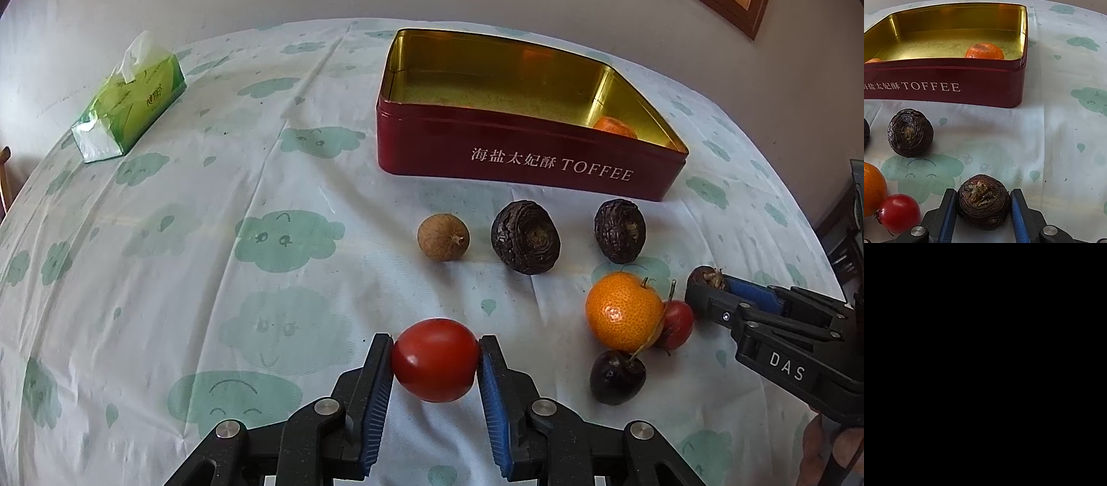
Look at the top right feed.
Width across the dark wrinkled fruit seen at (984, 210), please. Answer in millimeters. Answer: ~34 mm
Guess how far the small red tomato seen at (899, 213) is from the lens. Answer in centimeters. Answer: ~10.6 cm
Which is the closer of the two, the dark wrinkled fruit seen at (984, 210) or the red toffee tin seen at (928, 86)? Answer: the dark wrinkled fruit
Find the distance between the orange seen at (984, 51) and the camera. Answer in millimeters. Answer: ~178 mm
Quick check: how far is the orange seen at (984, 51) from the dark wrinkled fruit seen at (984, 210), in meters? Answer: ~0.151 m
